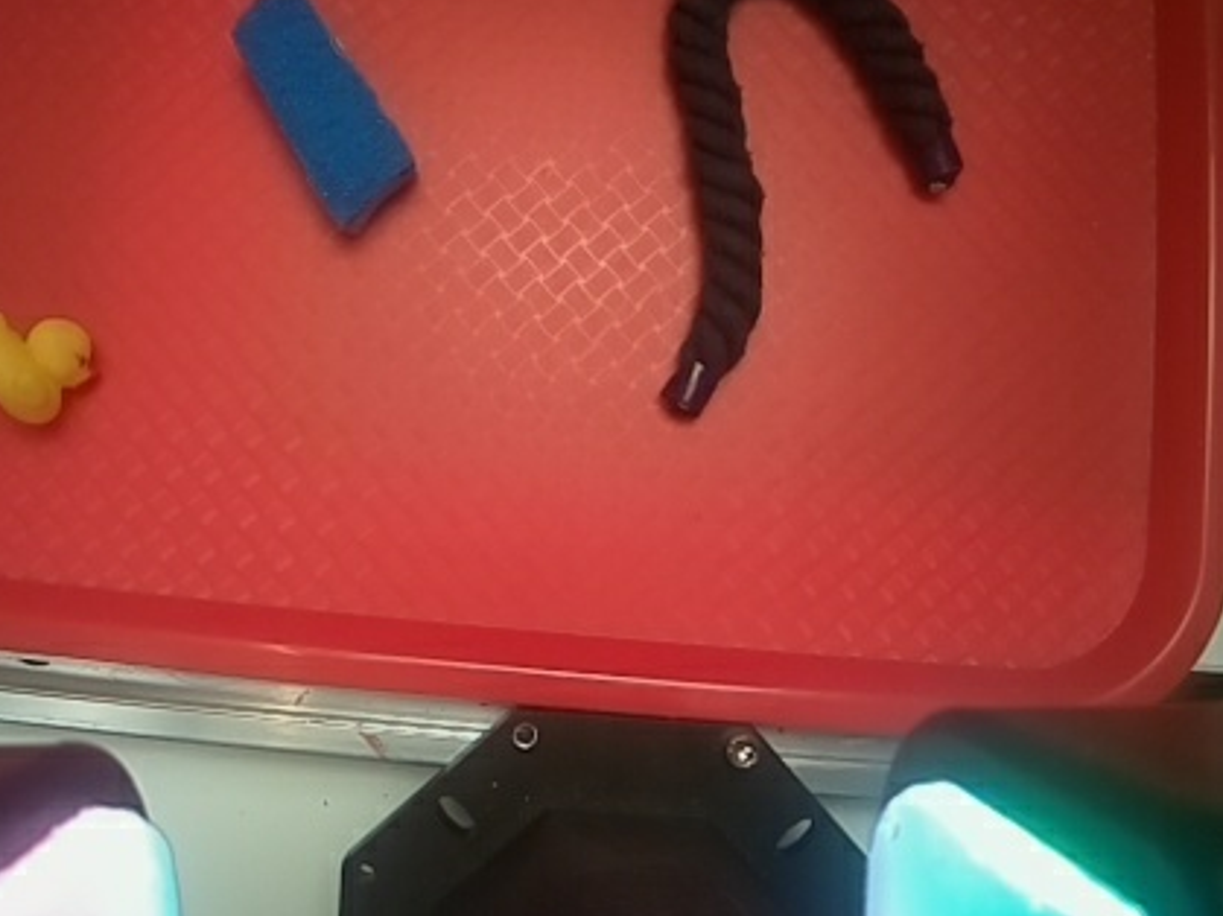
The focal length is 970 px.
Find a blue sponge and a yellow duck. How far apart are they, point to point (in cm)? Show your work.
Blue sponge: pixel (328, 106), depth: about 27.0 cm
Yellow duck: pixel (27, 369), depth: about 26.6 cm
Difference in the image plane: about 11.2 cm
Depth difference = 27.0 - 26.6 = 0.4 cm
Distance = sqrt(difference in the image plane^2 + depth difference^2) = sqrt(11.2^2 + 0.4^2) = 11.2 cm
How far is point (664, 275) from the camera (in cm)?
28.8
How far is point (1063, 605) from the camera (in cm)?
28.0
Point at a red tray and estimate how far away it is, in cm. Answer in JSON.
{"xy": [541, 605], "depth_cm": 28.2}
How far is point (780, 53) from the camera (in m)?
0.29
